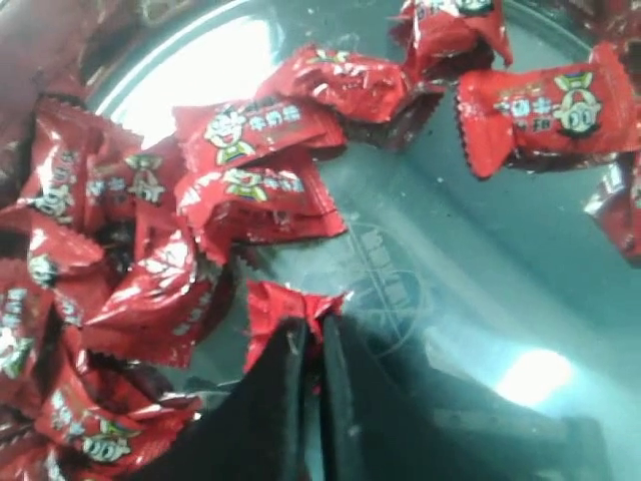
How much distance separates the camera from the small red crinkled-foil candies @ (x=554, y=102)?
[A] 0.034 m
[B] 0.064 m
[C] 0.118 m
[C] 0.118 m
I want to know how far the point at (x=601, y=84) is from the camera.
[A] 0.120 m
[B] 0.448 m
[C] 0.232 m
[A] 0.120 m
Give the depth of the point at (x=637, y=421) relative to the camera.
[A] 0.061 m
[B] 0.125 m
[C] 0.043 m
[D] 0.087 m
[B] 0.125 m
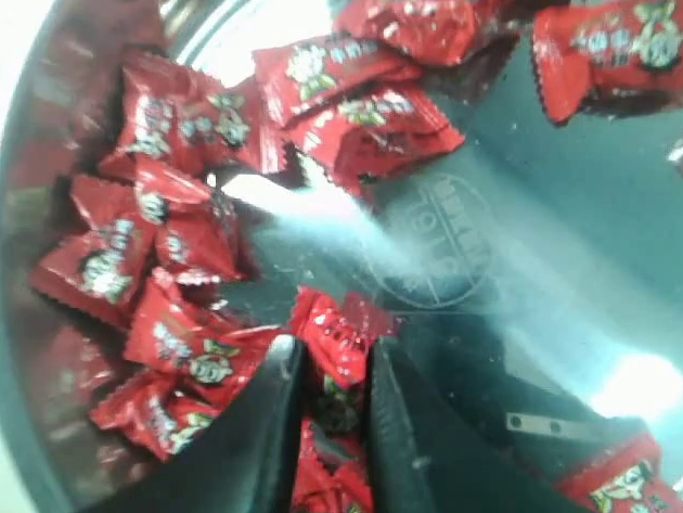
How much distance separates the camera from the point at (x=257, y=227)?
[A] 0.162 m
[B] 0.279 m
[A] 0.162 m
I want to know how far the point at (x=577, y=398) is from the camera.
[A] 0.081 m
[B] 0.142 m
[B] 0.142 m
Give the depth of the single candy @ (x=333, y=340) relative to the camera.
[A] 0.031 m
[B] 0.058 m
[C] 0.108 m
[C] 0.108 m
